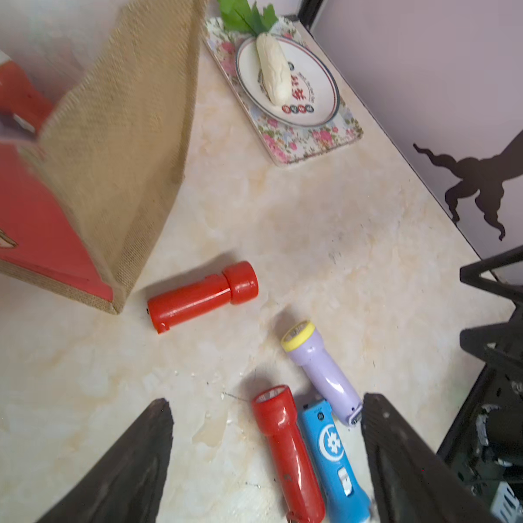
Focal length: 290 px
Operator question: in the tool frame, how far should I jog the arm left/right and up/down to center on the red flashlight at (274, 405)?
1.0 cm right, 18.2 cm down.

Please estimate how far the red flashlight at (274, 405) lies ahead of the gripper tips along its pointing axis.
~14.0 cm.

